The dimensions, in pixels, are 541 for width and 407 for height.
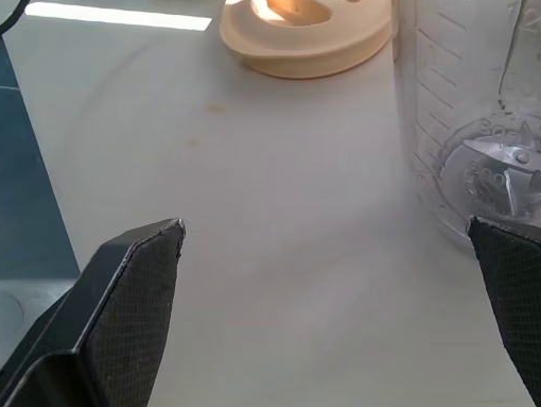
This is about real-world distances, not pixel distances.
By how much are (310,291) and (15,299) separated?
261 millimetres

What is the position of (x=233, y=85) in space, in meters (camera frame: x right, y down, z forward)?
(-0.026, -0.084, 0.299)

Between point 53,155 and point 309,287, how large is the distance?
0.680 feet

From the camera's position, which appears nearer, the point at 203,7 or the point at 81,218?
the point at 81,218

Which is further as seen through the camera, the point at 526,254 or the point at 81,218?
the point at 81,218

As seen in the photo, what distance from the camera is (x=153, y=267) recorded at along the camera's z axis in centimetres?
8.1

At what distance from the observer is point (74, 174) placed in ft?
0.914

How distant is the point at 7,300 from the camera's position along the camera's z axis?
1.088 ft

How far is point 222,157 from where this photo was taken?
0.854 feet

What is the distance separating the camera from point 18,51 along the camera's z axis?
0.382 meters

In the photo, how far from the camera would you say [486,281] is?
0.091m

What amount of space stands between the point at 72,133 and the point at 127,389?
10.86 inches

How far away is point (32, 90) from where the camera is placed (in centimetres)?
34.4

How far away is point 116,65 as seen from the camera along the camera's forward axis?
1.120ft

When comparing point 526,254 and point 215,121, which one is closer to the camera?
point 526,254

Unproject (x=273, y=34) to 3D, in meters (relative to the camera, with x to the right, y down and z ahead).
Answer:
(0.002, -0.114, 0.281)

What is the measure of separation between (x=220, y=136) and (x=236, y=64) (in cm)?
7.4

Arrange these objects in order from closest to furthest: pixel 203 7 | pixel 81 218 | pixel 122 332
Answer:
pixel 122 332 → pixel 81 218 → pixel 203 7

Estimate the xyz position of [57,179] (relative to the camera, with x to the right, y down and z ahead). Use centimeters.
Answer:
(-14.0, -1.6, 28.0)

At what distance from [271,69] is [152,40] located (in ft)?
0.416

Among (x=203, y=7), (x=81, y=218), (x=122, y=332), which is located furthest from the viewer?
(x=203, y=7)

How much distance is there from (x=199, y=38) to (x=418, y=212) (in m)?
0.234

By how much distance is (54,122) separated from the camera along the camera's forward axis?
31.5 cm
